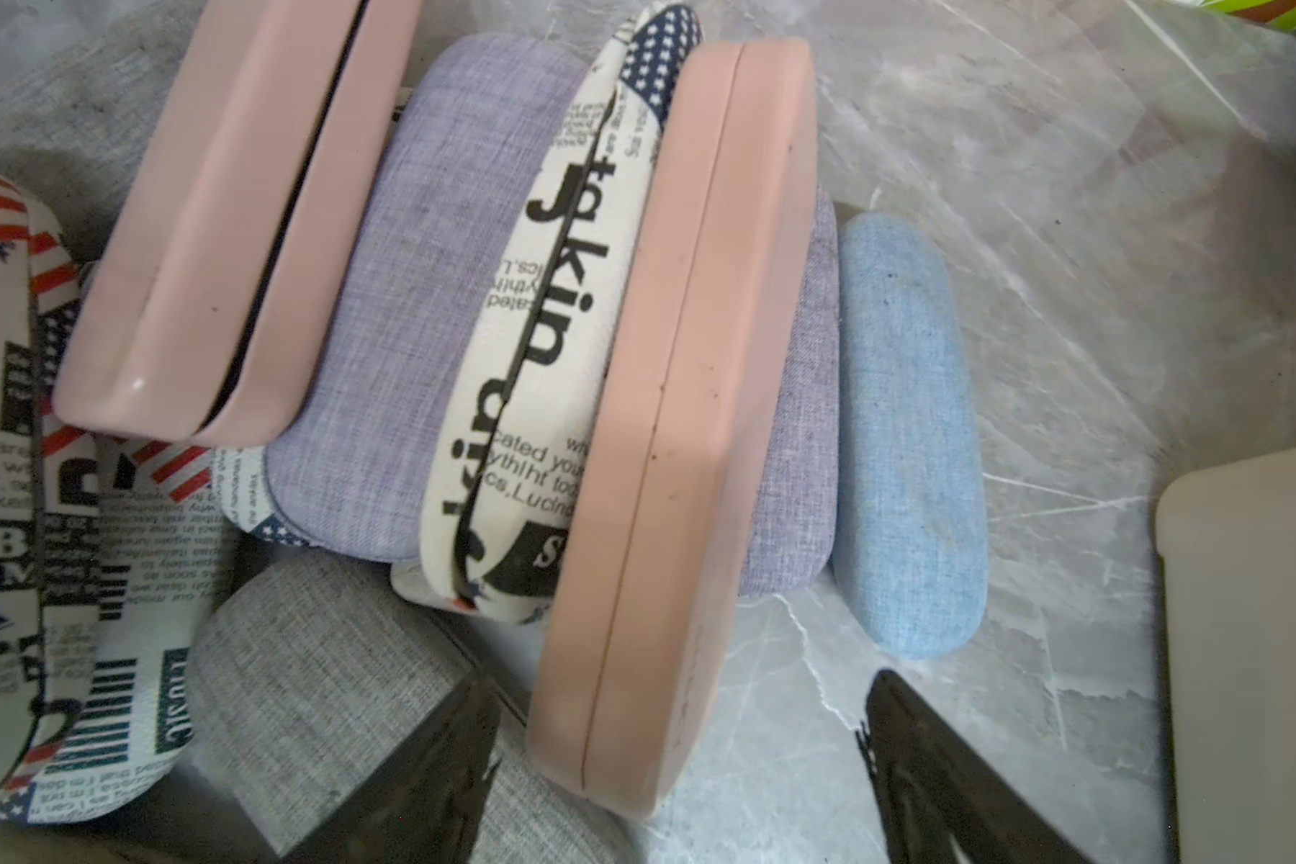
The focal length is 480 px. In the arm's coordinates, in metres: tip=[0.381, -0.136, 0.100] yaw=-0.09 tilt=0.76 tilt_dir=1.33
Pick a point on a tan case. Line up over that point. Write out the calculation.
Tan case: at (642, 613)
Spot straight below the gripper: (680, 700)
Error right in the picture ≈ -0.008 m
Error up in the picture ≈ 0.016 m
Picture right, in the arm's axes = (cos(yaw), sin(yaw)) = (cos(-0.09), sin(-0.09)) = (0.996, -0.090)
Picture up, in the arm's axes = (-sin(yaw), cos(yaw)) = (0.090, 0.996)
Move = error right · picture right + error up · picture up = -0.008 · (0.996, -0.090) + 0.016 · (0.090, 0.996) = (-0.007, 0.017) m
Goal = tip + move = (0.381, -0.136) + (-0.007, 0.017) = (0.374, -0.119) m
Distance to move = √((-0.007)² + 0.017²) = 0.018 m
Lined up already (within 0.02 m)? 0.018 < 0.02, so yes
